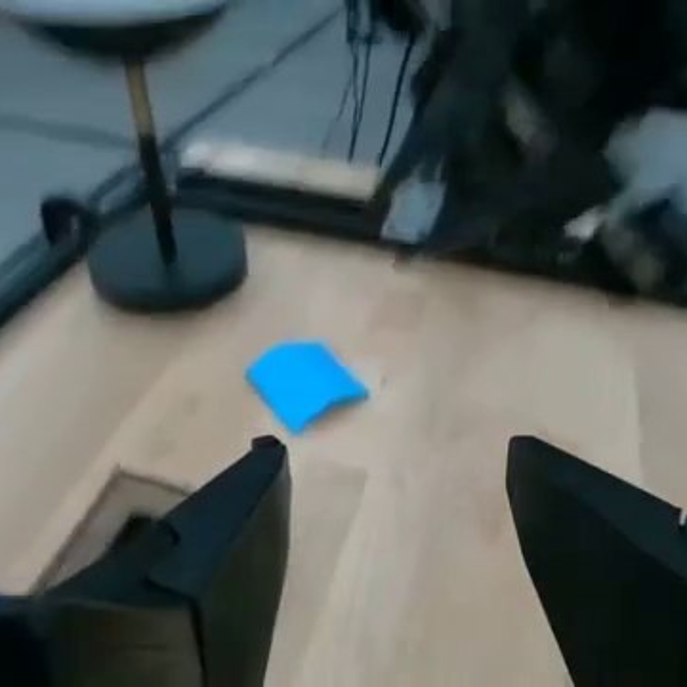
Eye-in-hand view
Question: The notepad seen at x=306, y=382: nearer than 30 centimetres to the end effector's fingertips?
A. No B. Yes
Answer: A

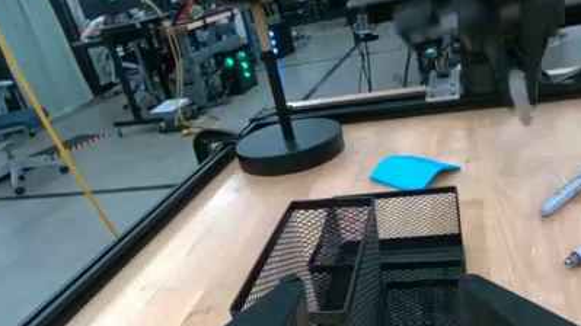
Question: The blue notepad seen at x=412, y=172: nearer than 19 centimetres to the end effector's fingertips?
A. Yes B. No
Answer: B

